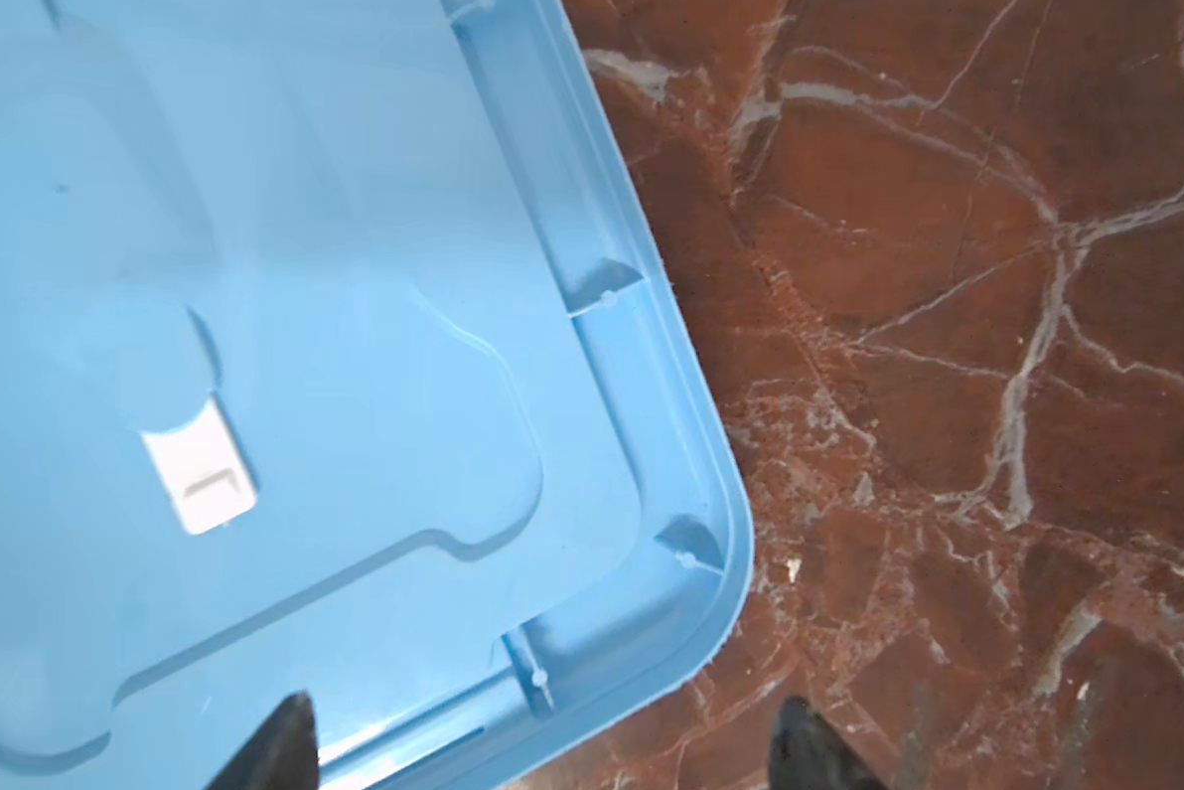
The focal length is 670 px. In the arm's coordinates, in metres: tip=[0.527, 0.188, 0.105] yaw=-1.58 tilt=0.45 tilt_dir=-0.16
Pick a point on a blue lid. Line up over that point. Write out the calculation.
Blue lid: at (124, 208)
Going straight down, the gripper lands at: (504, 537)
Offset right in the image ≈ -0.093 m
Offset up in the image ≈ 0.080 m
Image right, in the arm's axes = (cos(yaw), sin(yaw)) = (cos(-1.58), sin(-1.58)) = (-0.009, -1.000)
Image up, in the arm's axes = (-sin(yaw), cos(yaw)) = (1.000, -0.009)
Move = offset right × image right + offset up × image up = -0.093 × (-0.009, -1.000) + 0.080 × (1.000, -0.009) = (0.081, 0.092) m
Goal = tip + move = (0.527, 0.188) + (0.081, 0.092) = (0.608, 0.280) m
Length of the move = √(0.081² + 0.092²) = 0.123 m
Lined up before the move (within 0.02 m)? 0.123 ≥ 0.02, so no
